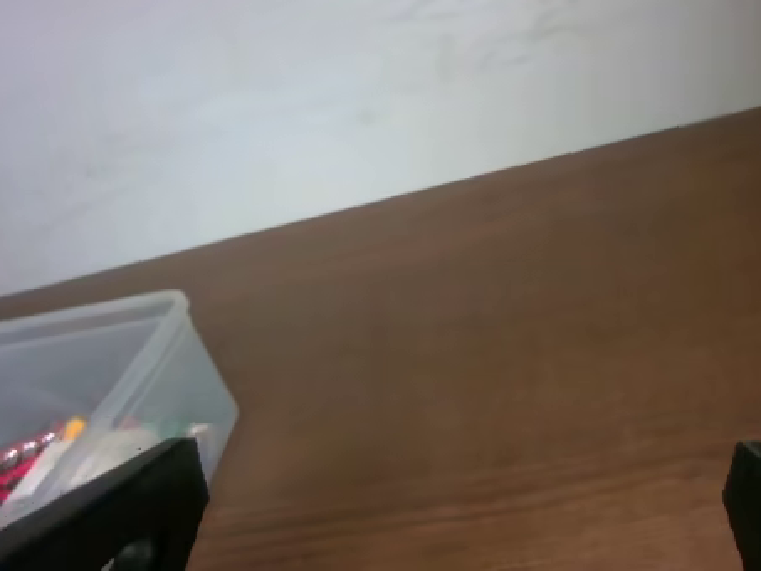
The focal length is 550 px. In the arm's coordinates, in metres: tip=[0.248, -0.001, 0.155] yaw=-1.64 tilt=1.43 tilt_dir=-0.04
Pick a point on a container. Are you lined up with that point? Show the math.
Container: pixel (111, 361)
Spot straight below the gripper: below the picture
Gap right in the picture: about -0.275 m
Gap up in the picture: about 0.217 m
Picture right, in the arm's axes = (cos(yaw), sin(yaw)) = (cos(-1.64), sin(-1.64)) = (-0.069, -0.998)
Picture up, in the arm's axes = (-sin(yaw), cos(yaw)) = (0.998, -0.069)
Move = gap right * picture right + gap up * picture up = -0.275 * (-0.069, -0.998) + 0.217 * (0.998, -0.069) = (0.236, 0.259) m
New position = tip + move = (0.248, -0.001) + (0.236, 0.259) = (0.484, 0.258) m
Distance to move = sqrt(0.236^2 + 0.259^2) = 0.350 m
Lined up (within 0.02 m)? 0.350 >= 0.02, so no
